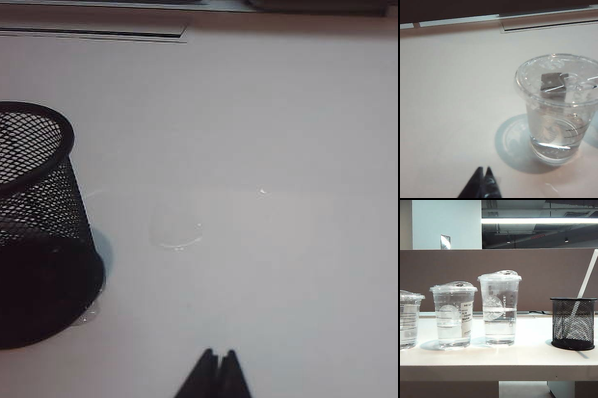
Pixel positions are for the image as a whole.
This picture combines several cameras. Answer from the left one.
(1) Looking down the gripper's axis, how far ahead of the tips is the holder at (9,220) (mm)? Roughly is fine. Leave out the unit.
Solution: 101
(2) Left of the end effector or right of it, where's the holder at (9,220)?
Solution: left
